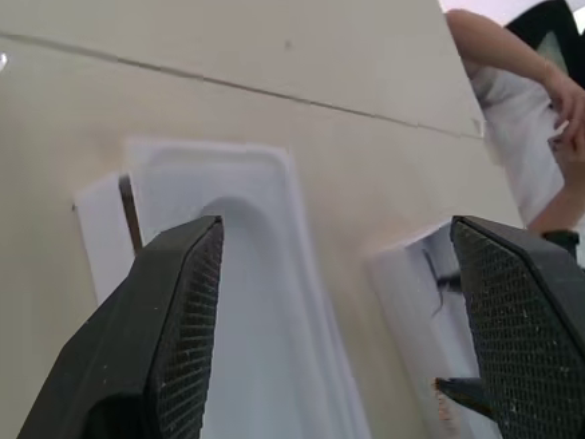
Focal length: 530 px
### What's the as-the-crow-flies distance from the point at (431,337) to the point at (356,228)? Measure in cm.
approx. 7.2 centimetres

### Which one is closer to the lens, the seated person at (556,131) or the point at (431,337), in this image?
the point at (431,337)

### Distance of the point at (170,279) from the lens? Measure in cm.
approx. 7.5 centimetres

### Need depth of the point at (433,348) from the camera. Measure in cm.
approx. 29.1 centimetres

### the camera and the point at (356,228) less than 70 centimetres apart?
yes

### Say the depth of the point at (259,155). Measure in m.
approx. 0.225 metres

